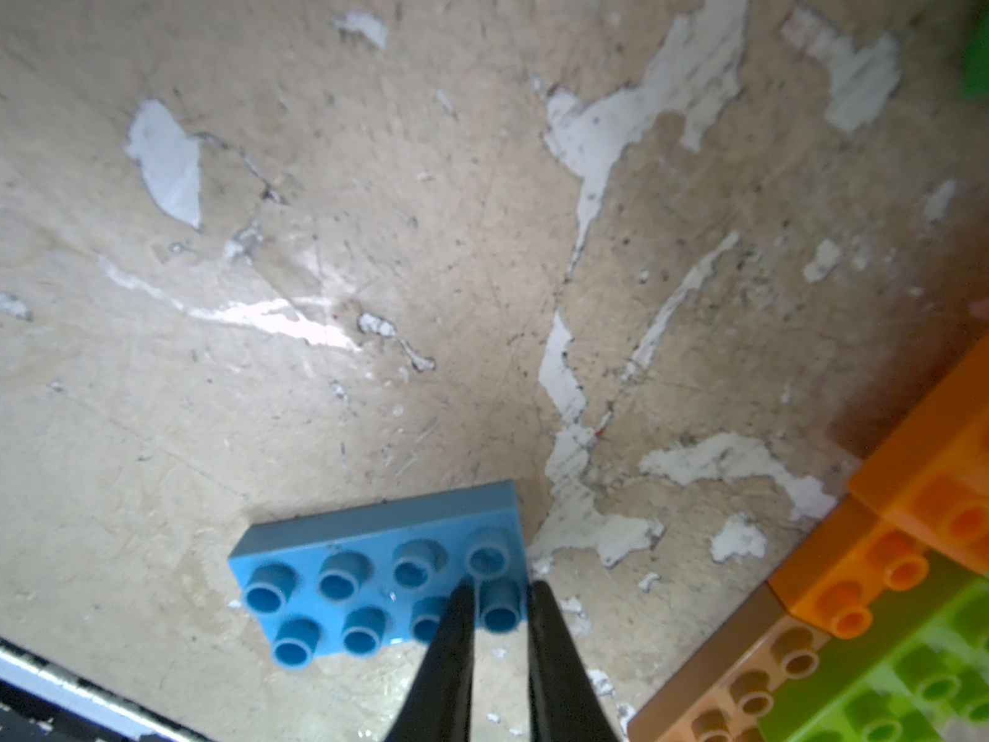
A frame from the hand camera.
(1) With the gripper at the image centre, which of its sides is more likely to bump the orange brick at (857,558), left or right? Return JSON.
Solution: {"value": "right"}
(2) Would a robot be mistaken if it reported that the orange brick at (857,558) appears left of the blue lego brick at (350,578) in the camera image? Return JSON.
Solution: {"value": "yes"}
